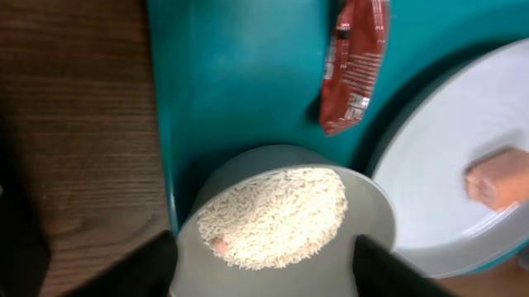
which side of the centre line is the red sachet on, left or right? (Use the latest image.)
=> right
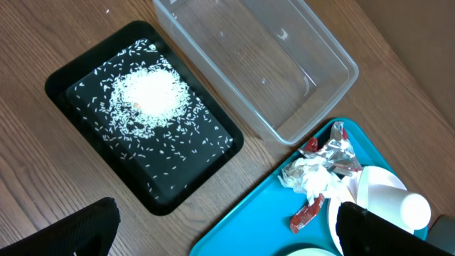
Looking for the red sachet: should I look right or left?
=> right
